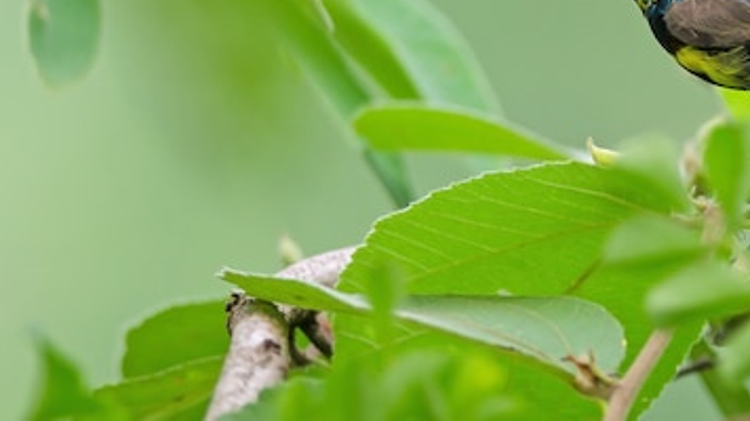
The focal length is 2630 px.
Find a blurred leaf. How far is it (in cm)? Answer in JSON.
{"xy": [470, 316], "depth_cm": 54.6}
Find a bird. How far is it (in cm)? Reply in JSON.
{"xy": [748, 13], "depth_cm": 61.2}
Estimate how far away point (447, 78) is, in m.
0.788
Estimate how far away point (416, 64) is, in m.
0.777
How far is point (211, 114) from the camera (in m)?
0.348
